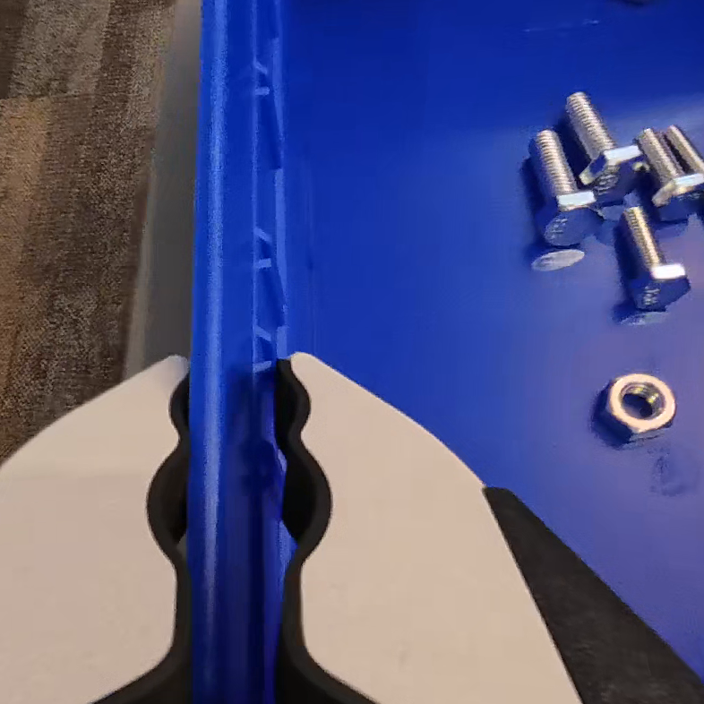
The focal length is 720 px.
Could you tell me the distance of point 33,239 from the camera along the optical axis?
1139mm

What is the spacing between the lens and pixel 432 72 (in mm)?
273

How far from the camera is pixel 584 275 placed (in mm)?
234

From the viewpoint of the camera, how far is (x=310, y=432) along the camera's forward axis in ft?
0.344

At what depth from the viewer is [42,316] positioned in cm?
107.3
